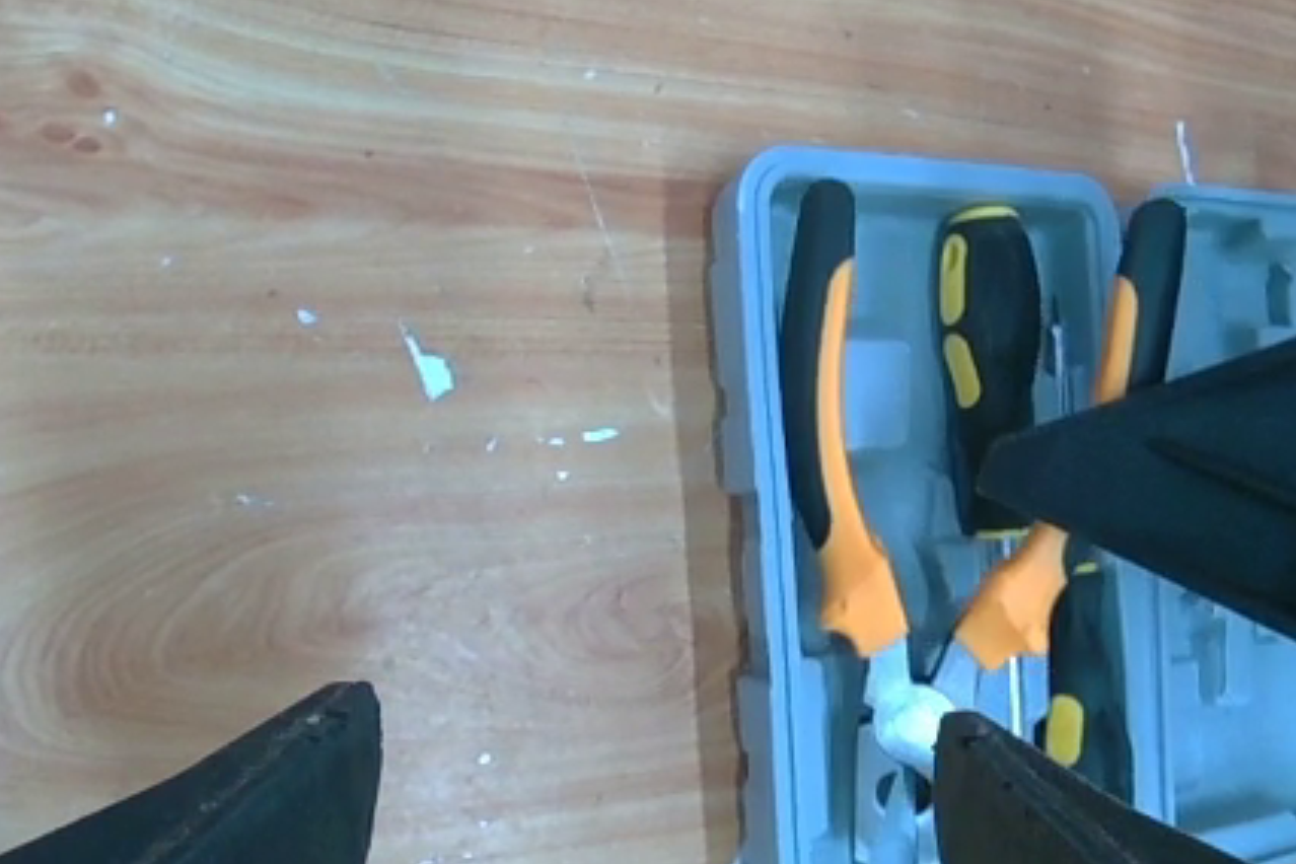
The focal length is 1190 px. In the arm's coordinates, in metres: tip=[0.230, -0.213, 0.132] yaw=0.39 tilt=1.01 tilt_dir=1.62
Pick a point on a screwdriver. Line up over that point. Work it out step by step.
Screwdriver: at (987, 266)
Going straight down, the gripper lands at: (397, 686)
Offset right in the picture: about 0.137 m
Offset up in the picture: about 0.106 m
Picture right, in the arm's axes = (cos(yaw), sin(yaw)) = (cos(0.39), sin(0.39)) = (0.925, 0.380)
Picture up, in the arm's axes = (-sin(yaw), cos(yaw)) = (-0.380, 0.925)
Move = offset right * picture right + offset up * picture up = 0.137 * (0.925, 0.380) + 0.106 * (-0.380, 0.925) = (0.086, 0.150) m
New position = tip + move = (0.230, -0.213) + (0.086, 0.150) = (0.316, -0.063) m
Length of the move = sqrt(0.086^2 + 0.150^2) = 0.173 m
Lined up before moving (within 0.02 m)? 0.173 >= 0.02, so no
